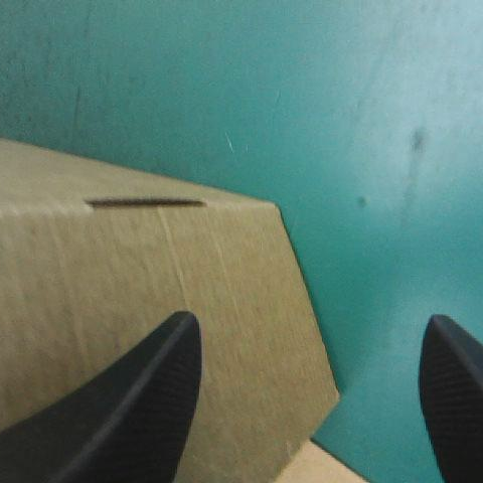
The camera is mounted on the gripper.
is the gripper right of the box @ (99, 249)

Yes

